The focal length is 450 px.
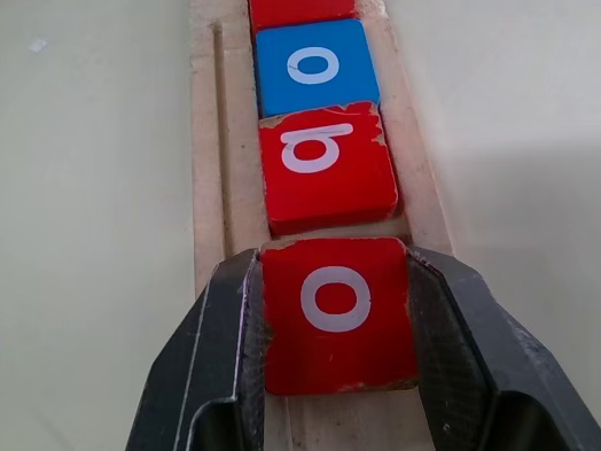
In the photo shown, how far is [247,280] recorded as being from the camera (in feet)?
0.269

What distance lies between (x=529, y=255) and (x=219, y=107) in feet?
0.294

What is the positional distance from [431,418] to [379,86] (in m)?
0.087

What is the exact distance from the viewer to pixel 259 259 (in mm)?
94

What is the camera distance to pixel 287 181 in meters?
0.110

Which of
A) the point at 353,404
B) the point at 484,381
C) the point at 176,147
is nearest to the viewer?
the point at 484,381

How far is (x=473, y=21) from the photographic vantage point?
0.142m

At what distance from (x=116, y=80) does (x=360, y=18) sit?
77mm

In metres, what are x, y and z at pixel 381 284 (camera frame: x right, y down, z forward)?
(0.016, 0.012, 0.091)

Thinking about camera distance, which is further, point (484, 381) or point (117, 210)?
point (117, 210)

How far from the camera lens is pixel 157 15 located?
0.490 feet

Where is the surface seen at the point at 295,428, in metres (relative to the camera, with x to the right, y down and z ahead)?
(-0.001, 0.042, 0.093)

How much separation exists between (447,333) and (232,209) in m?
0.063

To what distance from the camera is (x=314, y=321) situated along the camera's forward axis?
0.089m

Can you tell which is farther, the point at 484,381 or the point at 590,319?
the point at 590,319

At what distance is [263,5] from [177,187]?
6.1cm

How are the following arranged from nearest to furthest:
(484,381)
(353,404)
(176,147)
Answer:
(484,381) → (353,404) → (176,147)

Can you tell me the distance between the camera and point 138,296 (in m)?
0.109

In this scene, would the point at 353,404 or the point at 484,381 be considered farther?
the point at 353,404

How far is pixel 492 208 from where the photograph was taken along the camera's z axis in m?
0.113

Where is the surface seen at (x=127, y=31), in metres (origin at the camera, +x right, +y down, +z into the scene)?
(-0.057, -0.064, 0.147)

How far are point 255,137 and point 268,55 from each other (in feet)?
0.080

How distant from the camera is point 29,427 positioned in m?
0.097
